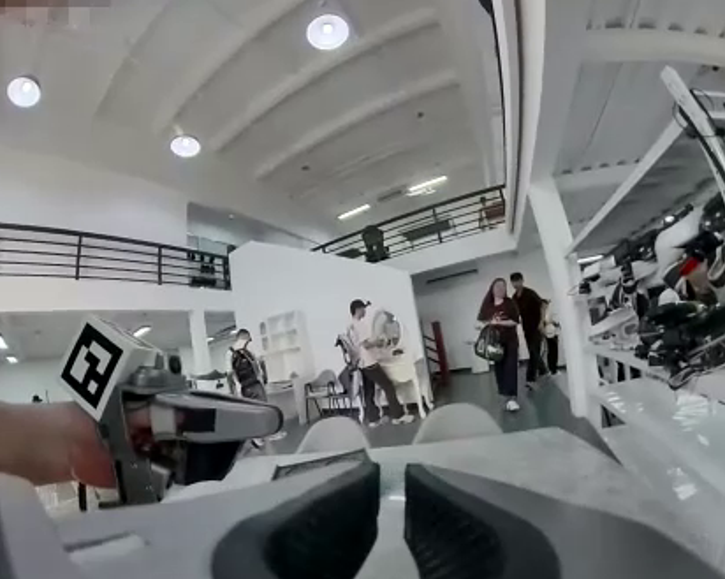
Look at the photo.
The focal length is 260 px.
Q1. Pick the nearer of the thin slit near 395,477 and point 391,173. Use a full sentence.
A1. When the thin slit near 395,477 and point 391,173 are compared by distance to the camera, the closer is the thin slit near 395,477.

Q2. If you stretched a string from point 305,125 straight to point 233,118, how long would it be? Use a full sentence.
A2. The distance separating point 305,125 and point 233,118 is roughly 1.67m.

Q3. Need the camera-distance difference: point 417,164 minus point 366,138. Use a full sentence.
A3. Along the optical axis, point 417,164 is offset behind point 366,138 by 1.14m.

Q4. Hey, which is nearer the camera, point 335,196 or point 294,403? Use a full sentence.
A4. From the camera's viewpoint, the closer of point 335,196 and point 294,403 is point 294,403.

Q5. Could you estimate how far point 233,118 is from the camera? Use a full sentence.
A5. The depth of point 233,118 is 5.45m.

